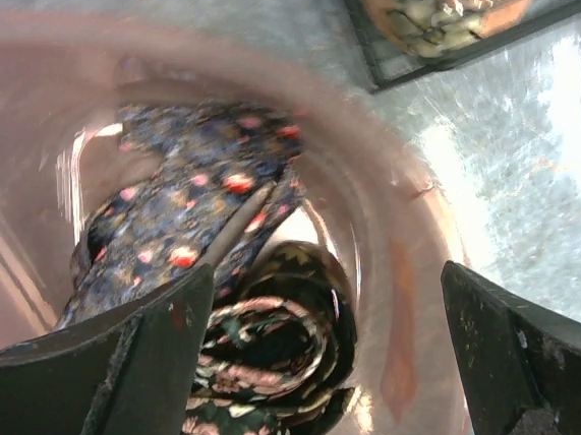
Operator: In this picture, the fabric located at 277,357 is left of the gripper or right?
Robot: left
Operator: I need the approach-axis distance from the fingertips to the fabric located at 277,357. Measure in meters.
Robot: 0.06
